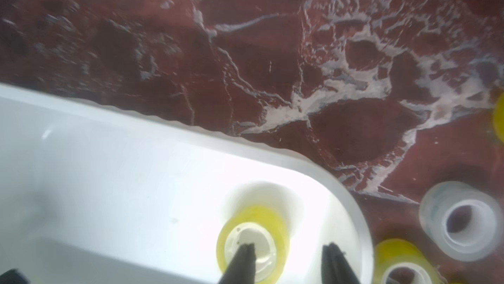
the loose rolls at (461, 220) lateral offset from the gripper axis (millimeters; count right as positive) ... 130
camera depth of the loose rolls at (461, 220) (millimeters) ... 178
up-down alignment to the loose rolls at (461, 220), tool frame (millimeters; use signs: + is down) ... 54
